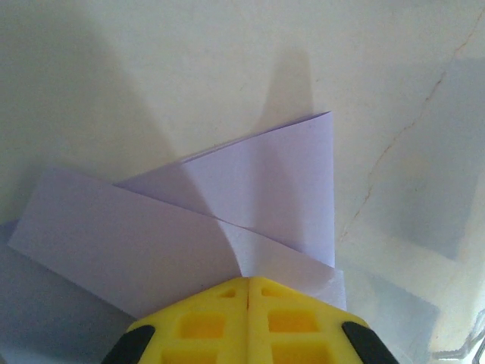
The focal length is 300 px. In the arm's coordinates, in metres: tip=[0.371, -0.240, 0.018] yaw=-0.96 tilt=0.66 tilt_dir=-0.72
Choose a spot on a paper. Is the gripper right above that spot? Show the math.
Paper: at (280, 182)
Where the gripper would land: (244, 289)
Gap right in the picture ≈ 0.014 m
Gap up in the picture ≈ 0.033 m
Picture right, in the arm's axes = (cos(yaw), sin(yaw)) = (cos(-0.96), sin(-0.96)) = (0.574, -0.819)
Picture up, in the arm's axes = (-sin(yaw), cos(yaw)) = (0.819, 0.574)
Move = gap right × picture right + gap up × picture up = 0.014 × (0.574, -0.819) + 0.033 × (0.819, 0.574) = (0.035, 0.007) m
Goal = tip + move = (0.371, -0.240) + (0.035, 0.007) = (0.406, -0.233) m
Length of the move = √(0.035² + 0.007²) = 0.036 m
Lined up (within 0.02 m)? 0.036 ≥ 0.02, so no
